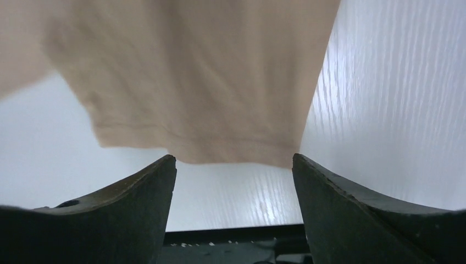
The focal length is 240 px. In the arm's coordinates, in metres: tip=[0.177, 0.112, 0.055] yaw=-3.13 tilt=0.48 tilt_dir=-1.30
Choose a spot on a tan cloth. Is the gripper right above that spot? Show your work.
Tan cloth: pixel (189, 73)
Going straight down, the gripper lands at: (242, 130)
Offset right in the image ≈ -0.039 m
Offset up in the image ≈ 0.045 m
Image right, in the arm's axes = (cos(yaw), sin(yaw)) = (cos(-3.13), sin(-3.13)) = (-1.000, -0.012)
Image up, in the arm's axes = (-sin(yaw), cos(yaw)) = (0.012, -1.000)
Move = offset right × image right + offset up × image up = -0.039 × (-1.000, -0.012) + 0.045 × (0.012, -1.000) = (0.040, -0.045) m
Goal = tip + move = (0.177, 0.112) + (0.040, -0.045) = (0.217, 0.067) m
Distance to move = √(0.040² + (-0.045)²) = 0.060 m
Lined up (within 0.02 m)? 0.060 ≥ 0.02, so no
